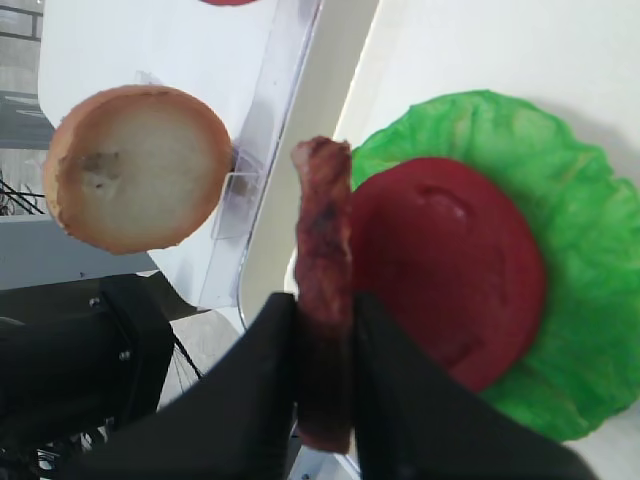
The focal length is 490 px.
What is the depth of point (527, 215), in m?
0.148
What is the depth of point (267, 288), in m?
0.267
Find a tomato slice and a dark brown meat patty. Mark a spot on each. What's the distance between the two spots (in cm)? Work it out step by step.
Tomato slice: at (449, 271), depth: about 15.6 cm
Dark brown meat patty: at (323, 226), depth: about 10.8 cm
Difference across the image: about 4.3 cm
Depth difference = 15.6 - 10.8 = 4.8 cm
Total distance = sqrt(difference across the image^2 + depth difference^2) = sqrt(4.3^2 + 4.8^2) = 6.4 cm
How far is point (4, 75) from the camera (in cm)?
335.0
